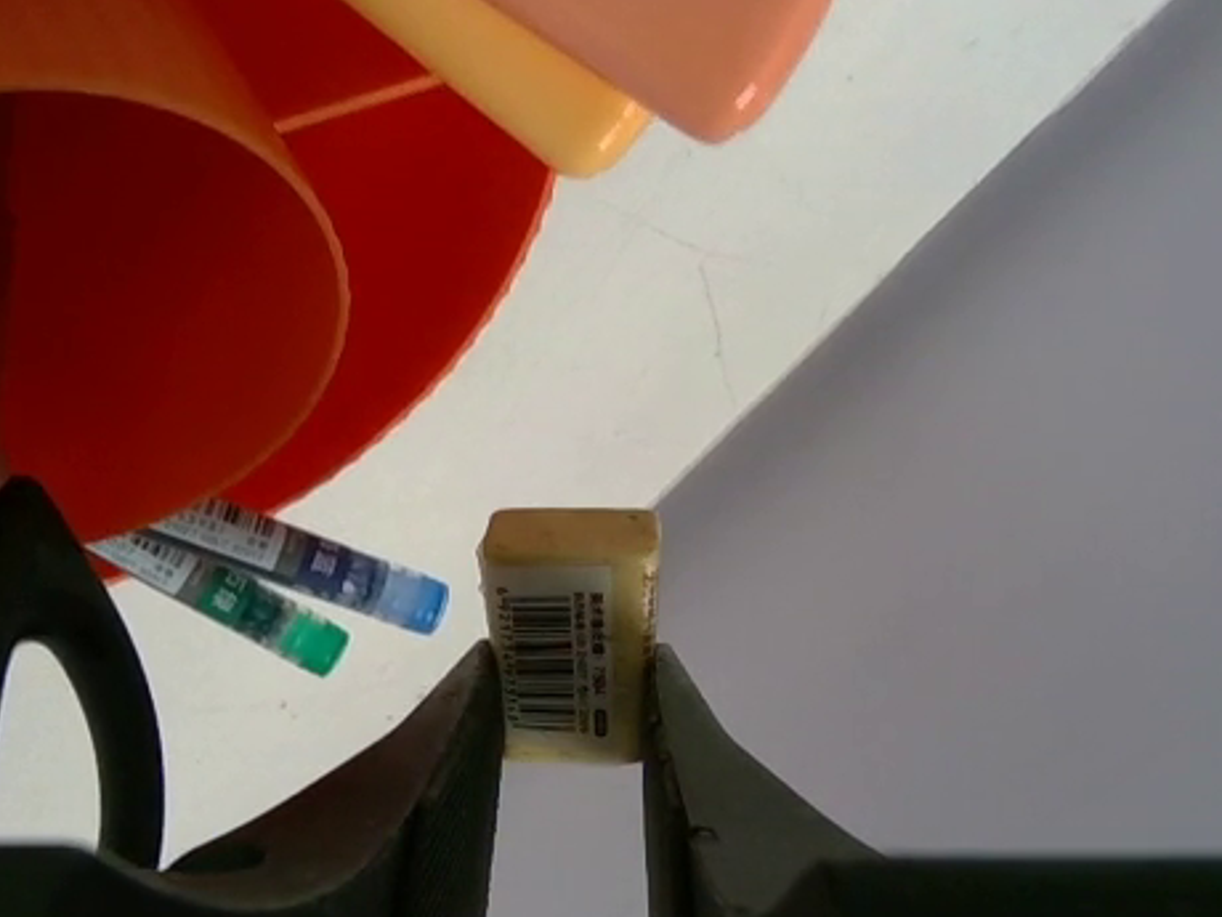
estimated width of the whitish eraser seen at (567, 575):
2 centimetres
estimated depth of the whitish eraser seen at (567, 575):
13 centimetres
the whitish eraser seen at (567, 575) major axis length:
3 centimetres
